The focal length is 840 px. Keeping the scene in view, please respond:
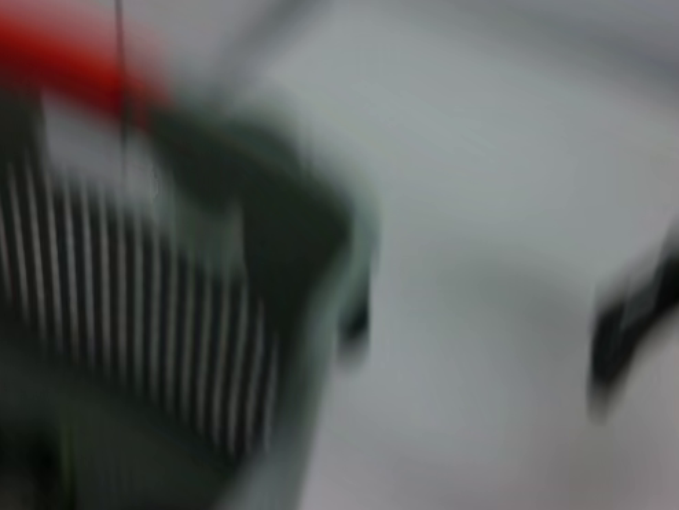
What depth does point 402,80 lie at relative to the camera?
672mm

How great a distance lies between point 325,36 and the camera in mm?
702

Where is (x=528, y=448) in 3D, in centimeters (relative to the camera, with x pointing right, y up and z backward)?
(10.0, -10.3, -45.2)

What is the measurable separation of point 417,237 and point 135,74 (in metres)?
0.260

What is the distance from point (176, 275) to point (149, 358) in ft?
0.211

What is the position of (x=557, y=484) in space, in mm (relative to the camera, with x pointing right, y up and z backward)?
(111, -118, -439)

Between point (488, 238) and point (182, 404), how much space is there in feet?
0.781

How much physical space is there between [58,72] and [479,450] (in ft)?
0.919

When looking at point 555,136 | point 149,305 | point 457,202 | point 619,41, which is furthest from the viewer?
point 619,41

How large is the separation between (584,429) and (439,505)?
0.100 meters

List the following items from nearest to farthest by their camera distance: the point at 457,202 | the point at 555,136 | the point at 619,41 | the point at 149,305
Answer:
the point at 149,305 → the point at 457,202 → the point at 555,136 → the point at 619,41

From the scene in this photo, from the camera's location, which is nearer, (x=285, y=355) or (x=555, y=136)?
(x=285, y=355)

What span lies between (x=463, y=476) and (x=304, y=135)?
28.0 cm

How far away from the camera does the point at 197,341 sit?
0.406 metres

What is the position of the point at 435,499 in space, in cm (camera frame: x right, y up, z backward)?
(4.7, -12.2, -42.3)

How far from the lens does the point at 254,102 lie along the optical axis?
0.628m

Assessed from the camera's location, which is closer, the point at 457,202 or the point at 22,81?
the point at 22,81

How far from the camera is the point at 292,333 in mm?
361

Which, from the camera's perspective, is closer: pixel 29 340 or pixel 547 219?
pixel 29 340

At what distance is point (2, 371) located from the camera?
0.429 meters

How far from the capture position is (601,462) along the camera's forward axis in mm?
453

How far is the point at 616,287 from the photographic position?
1.786 feet

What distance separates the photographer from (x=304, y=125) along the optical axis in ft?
2.020
